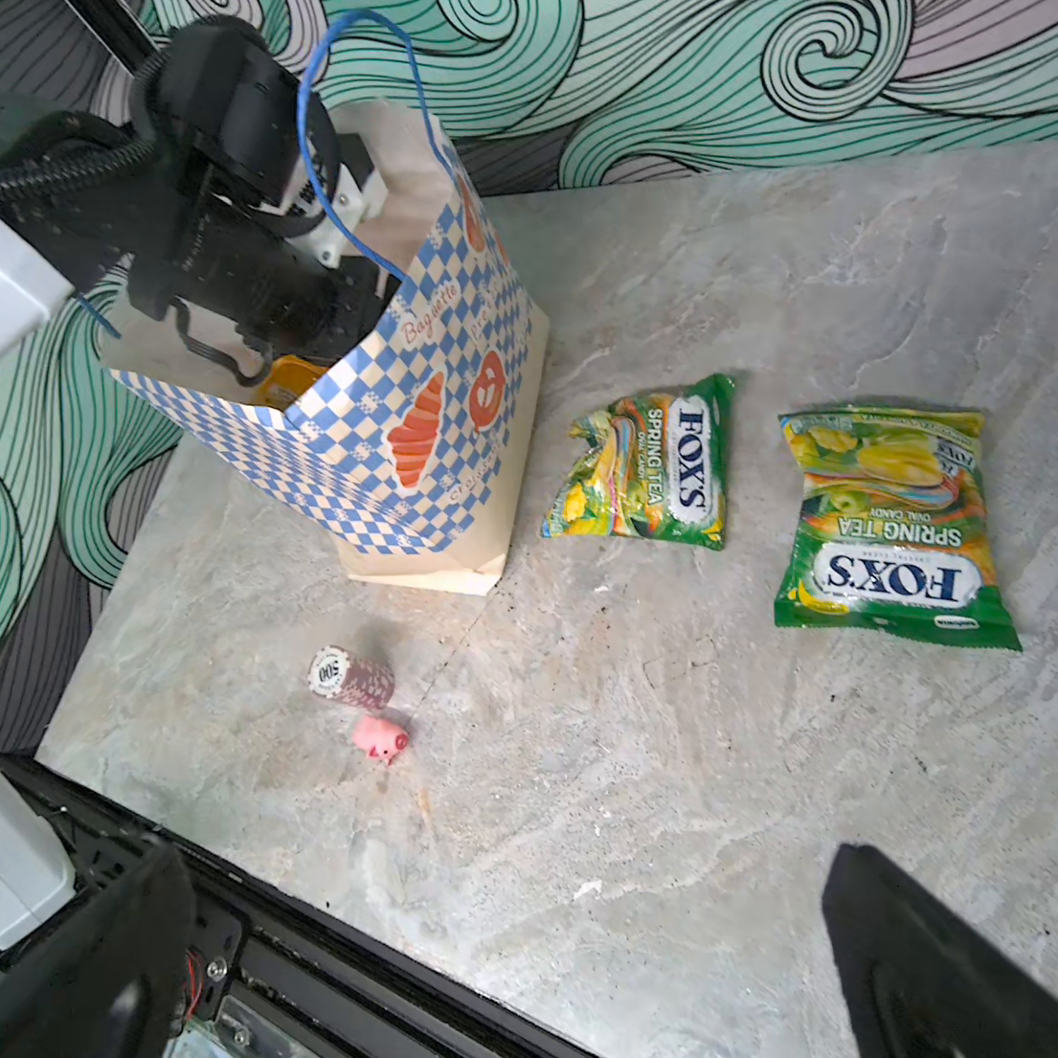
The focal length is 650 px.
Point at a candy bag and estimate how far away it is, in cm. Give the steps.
Pixel: (891, 549)
Edge pixels: (897, 633), (905, 408)
Size in pixels = sqrt((905 - 897)^2 + (633 - 408)^2) = 225 px
Physical size ≈ 15.1 cm
Distance from the camera = focal length * physical size / size in pixels = 650 * 15.1 / 225 = 43.6 cm
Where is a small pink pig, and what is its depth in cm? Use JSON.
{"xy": [380, 735], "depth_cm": 52.7}
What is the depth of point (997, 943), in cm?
36.3
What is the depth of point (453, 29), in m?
0.635
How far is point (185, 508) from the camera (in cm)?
76.2
